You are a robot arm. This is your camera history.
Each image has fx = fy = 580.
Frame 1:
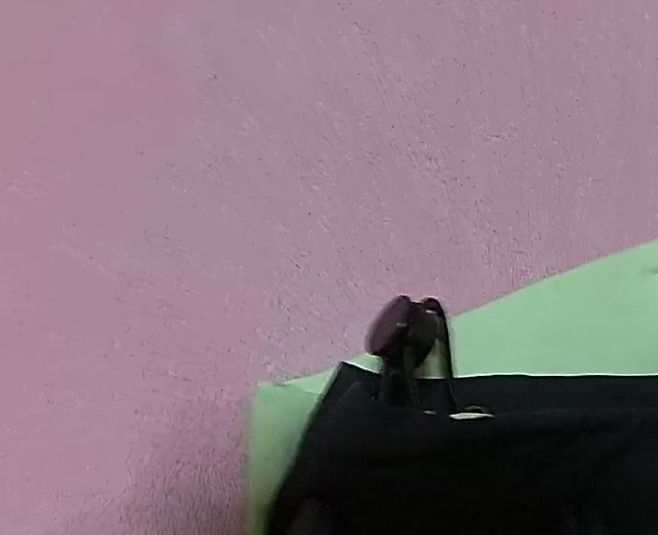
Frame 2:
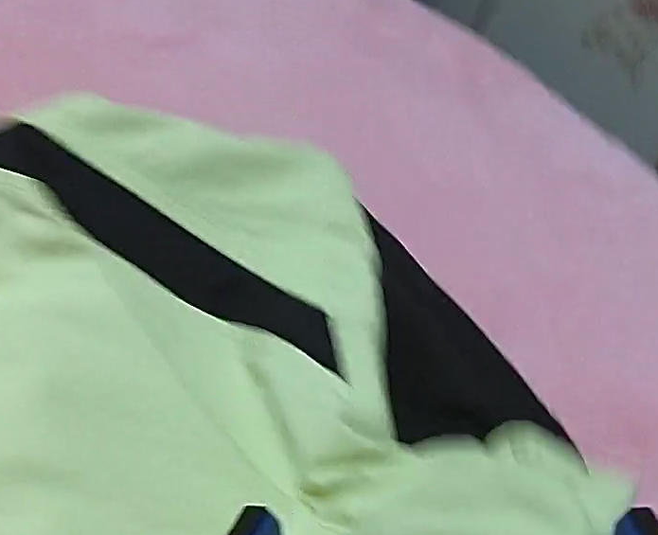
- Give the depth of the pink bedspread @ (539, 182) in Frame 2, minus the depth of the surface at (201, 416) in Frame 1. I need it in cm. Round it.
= 23
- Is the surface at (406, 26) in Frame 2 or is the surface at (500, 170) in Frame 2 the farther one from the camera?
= surface at (406, 26) in Frame 2
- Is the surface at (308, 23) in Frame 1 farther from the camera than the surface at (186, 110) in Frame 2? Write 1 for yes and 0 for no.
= 0
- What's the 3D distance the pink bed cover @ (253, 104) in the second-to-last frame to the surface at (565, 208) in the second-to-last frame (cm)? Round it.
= 9
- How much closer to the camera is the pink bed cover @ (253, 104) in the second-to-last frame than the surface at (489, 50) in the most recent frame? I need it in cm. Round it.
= 40
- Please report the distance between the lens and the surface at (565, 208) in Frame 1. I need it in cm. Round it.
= 14
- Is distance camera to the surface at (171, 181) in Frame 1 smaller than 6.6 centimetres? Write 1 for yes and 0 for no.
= 0
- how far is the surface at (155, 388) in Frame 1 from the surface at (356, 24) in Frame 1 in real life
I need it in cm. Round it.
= 13
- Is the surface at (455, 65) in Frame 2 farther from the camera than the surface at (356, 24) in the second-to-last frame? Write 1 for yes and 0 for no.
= 1
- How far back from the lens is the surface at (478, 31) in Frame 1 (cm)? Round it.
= 18
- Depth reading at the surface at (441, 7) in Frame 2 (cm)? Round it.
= 168
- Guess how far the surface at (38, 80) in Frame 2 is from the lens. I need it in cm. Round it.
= 38
